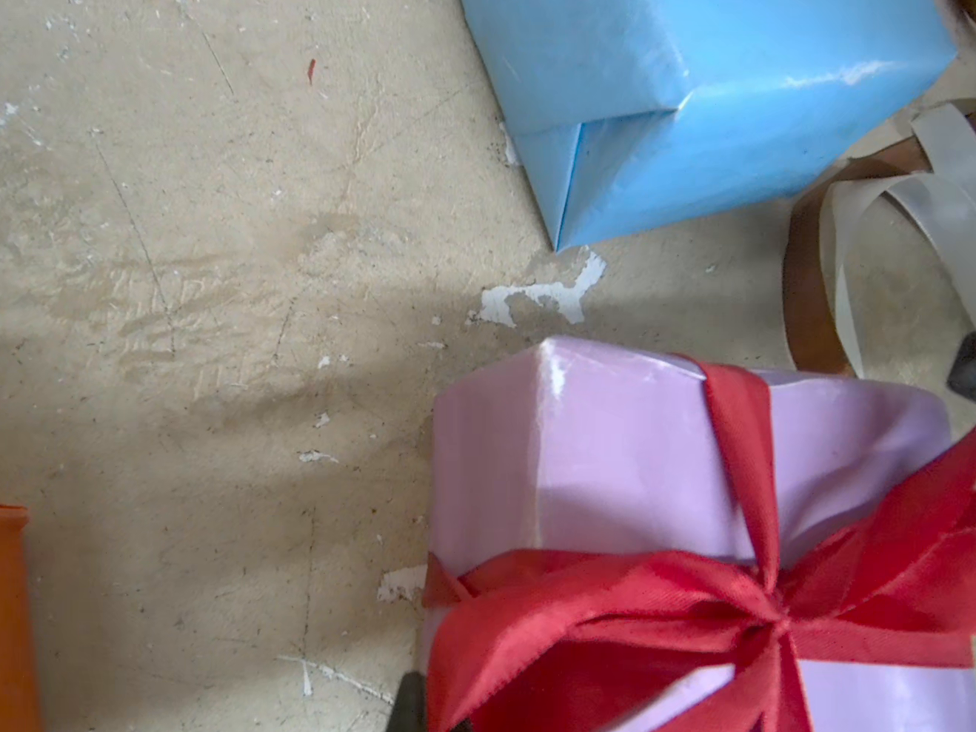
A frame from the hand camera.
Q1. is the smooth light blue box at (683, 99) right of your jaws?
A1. yes

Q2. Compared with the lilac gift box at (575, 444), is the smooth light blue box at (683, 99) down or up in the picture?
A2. up

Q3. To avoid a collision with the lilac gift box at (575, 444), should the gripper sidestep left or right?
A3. left

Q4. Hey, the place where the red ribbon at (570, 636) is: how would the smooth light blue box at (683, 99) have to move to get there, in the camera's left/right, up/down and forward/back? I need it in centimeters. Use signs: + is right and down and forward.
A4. [-4.4, +12.4, -4.4]

